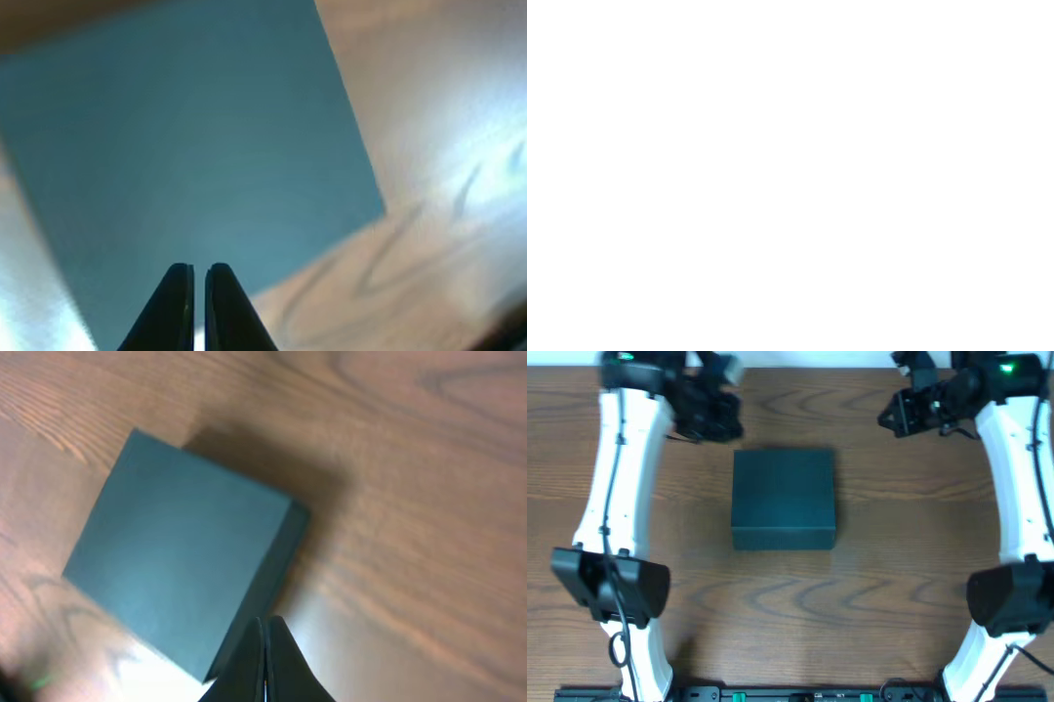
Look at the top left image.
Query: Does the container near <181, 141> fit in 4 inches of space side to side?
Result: nope
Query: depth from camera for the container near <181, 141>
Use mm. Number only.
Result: 257
